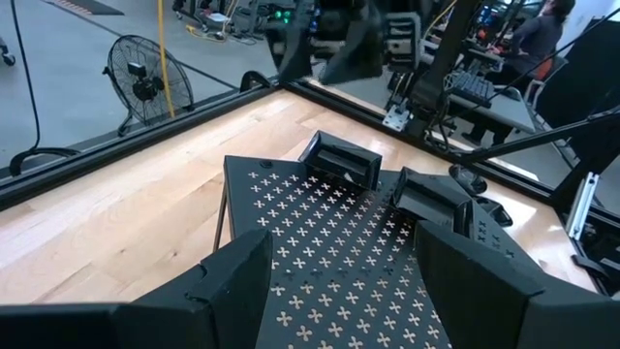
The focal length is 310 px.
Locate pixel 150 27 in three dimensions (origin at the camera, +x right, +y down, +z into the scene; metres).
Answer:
(-1.963, -1.816, 3.769)

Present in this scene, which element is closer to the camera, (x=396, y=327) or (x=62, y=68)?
(x=396, y=327)

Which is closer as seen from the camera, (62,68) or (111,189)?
(111,189)

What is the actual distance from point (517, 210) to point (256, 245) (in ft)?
2.39

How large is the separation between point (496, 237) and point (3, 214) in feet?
1.55

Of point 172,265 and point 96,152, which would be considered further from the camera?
point 96,152

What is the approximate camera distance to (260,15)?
4883 millimetres

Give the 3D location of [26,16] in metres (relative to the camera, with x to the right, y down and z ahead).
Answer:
(-2.703, -1.516, 2.944)

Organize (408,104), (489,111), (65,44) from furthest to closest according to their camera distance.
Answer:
(65,44), (489,111), (408,104)

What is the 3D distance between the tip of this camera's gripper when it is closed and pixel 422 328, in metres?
0.10

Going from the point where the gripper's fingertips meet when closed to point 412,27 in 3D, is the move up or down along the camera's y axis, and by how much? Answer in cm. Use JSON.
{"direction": "up", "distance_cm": 16.4}

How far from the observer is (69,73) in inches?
91.62

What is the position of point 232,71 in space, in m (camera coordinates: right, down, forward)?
(-0.858, -1.145, 3.379)

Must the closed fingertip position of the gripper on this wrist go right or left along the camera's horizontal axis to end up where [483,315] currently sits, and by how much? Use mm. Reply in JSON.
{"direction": "right", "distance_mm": 28}

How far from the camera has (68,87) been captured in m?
2.16

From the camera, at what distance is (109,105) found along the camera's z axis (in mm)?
2131

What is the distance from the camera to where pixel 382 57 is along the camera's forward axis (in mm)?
324

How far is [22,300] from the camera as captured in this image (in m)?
0.26

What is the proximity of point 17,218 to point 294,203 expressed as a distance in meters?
0.31

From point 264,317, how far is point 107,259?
24.7 cm

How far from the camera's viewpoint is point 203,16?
4.32 m

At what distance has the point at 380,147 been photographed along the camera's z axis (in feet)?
2.34

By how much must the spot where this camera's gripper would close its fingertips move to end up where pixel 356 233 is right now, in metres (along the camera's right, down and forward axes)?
(0.020, 0.019, 0.103)

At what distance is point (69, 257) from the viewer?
30.0 centimetres

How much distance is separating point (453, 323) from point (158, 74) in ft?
6.34

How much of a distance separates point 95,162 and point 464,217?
433 mm

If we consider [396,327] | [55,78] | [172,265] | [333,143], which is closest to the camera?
[396,327]
